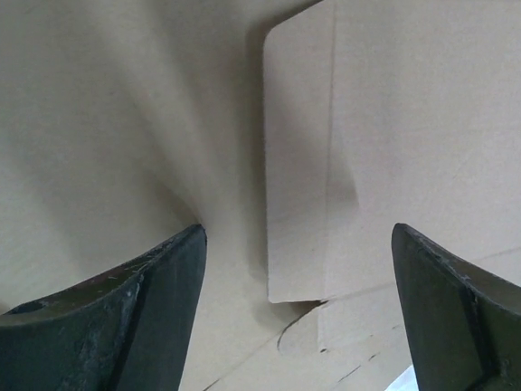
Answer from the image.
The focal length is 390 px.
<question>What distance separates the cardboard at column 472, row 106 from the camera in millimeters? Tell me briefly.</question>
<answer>Somewhere near 171 millimetres.</answer>
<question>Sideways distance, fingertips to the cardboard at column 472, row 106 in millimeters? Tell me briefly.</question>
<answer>Probably 76 millimetres right.</answer>
